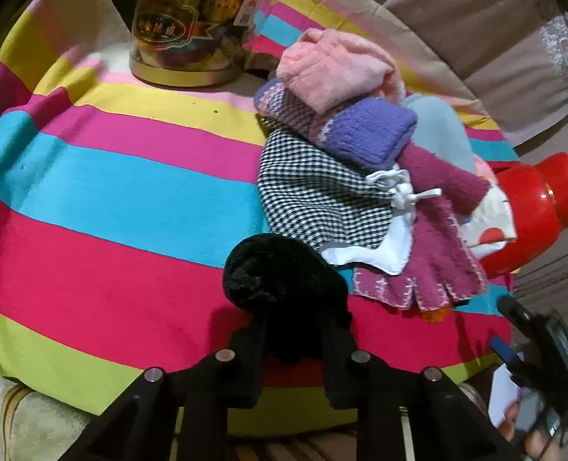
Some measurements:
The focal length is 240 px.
Based on this photo, what's the distance between the surface at 460,361 and the purple knit seen at 358,133? (in millimetres)
283 millimeters
Estimate how far from the lens the purple knit seen at 358,133 is. (in millimetres)
139 millimeters
Give an estimate of the distance between the pink cloth seen at 334,70 and the striped cloth seen at 119,195. (in millimetres)
160 millimeters
Looking at this photo, what's the depth of the striped cloth seen at 119,195? (in millimetres)
130 millimeters
Camera-to-checked pouch seen at 315,195 range? (in millimetres)
163 millimeters
I need to know which is nearer the camera, the pink cloth seen at 334,70 or the magenta glove seen at 424,266.
the pink cloth
The surface at 370,219 or the surface at 491,290: which one is nearer the camera?
the surface at 370,219
how far away is the surface at 130,361 from the camera in this shot
(in millimetres)
94 millimeters
